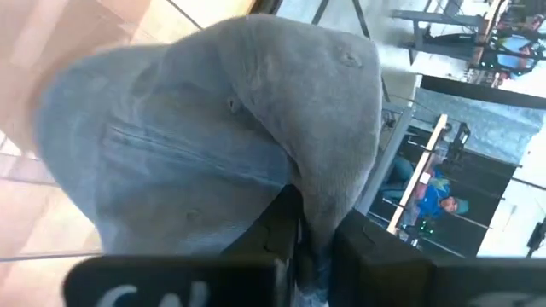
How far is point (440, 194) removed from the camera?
2.88m

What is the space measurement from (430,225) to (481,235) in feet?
1.49

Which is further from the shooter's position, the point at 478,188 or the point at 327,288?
the point at 478,188

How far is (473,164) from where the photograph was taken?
9.608 feet

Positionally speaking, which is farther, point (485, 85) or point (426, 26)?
point (485, 85)

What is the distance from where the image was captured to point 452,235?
2.75 m

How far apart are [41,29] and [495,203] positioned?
139.90 inches

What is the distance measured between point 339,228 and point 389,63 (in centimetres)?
366.0

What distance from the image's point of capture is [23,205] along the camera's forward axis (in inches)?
8.37

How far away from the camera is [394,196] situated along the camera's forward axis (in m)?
2.97

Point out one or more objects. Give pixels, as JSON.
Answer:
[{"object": "soft grey fabric hat", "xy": [221, 136]}]

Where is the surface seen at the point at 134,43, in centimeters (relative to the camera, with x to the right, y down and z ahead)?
(-11.7, -9.4, 23.5)

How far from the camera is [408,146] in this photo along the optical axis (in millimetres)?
2888

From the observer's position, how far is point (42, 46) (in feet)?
0.62

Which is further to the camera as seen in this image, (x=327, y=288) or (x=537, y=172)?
(x=537, y=172)

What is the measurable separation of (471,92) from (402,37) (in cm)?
140.6

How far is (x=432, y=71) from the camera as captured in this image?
4.12 meters

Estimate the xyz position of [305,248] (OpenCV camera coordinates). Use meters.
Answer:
(0.011, 0.030, 0.087)
